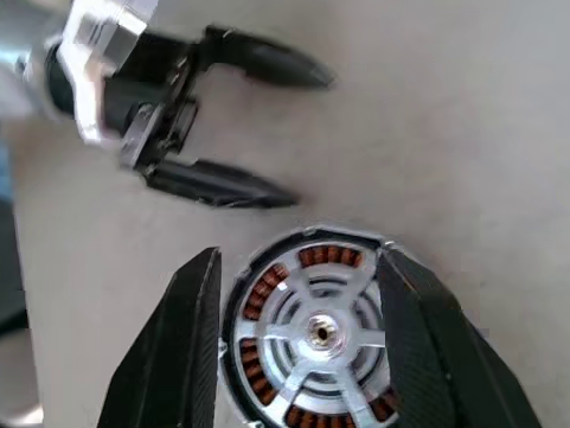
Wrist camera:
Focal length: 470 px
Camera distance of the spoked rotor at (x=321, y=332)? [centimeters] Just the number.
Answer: 18
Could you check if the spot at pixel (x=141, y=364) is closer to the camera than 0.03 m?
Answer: nope
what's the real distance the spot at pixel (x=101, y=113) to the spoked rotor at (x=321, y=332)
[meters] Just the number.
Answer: 0.14
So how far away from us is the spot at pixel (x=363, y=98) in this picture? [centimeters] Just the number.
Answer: 25
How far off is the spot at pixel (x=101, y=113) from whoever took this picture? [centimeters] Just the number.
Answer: 21
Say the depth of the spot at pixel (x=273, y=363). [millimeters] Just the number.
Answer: 183
